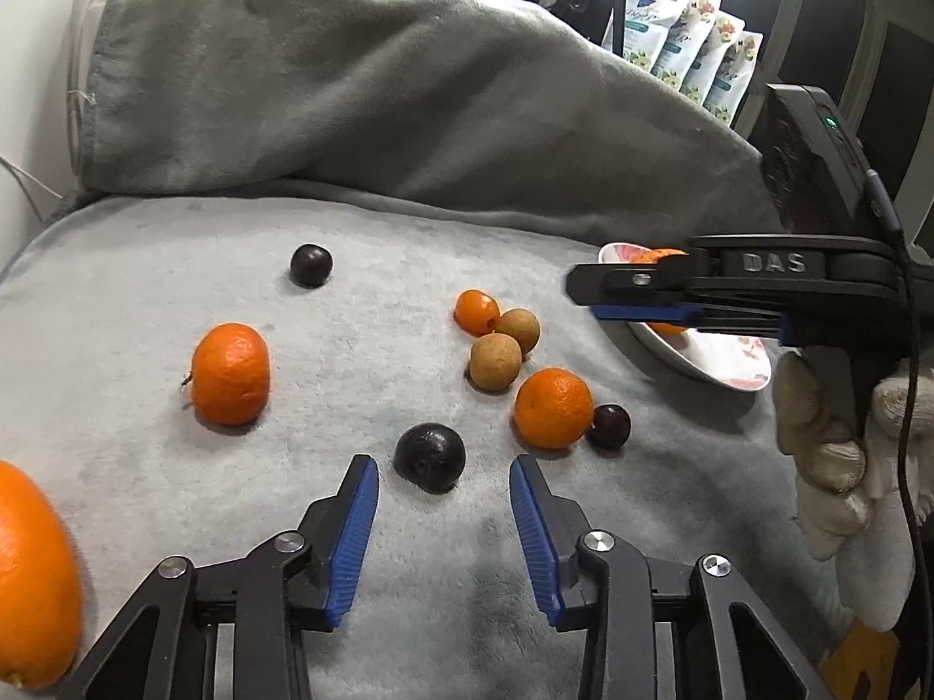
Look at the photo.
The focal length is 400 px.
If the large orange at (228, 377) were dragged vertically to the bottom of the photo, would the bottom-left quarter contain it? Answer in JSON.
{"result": "yes"}
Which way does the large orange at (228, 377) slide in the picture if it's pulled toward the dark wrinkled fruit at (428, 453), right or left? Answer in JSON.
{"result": "right"}
